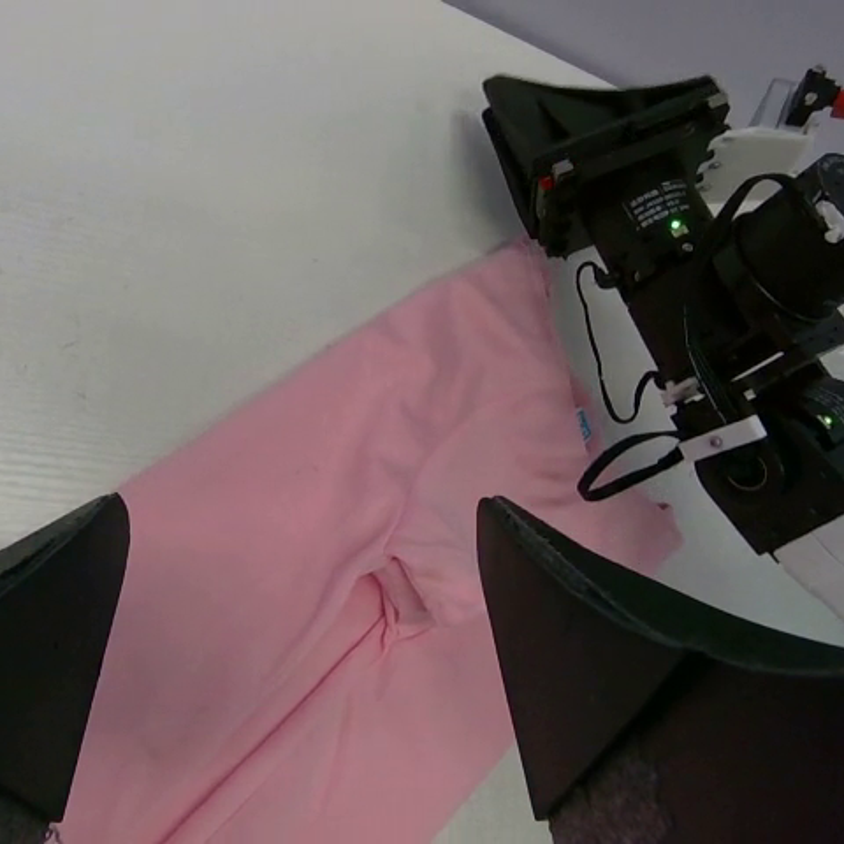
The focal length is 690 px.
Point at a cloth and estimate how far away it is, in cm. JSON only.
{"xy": [301, 686], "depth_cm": 32.8}
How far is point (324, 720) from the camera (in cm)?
33.1
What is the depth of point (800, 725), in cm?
4.8
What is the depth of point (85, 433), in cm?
30.3
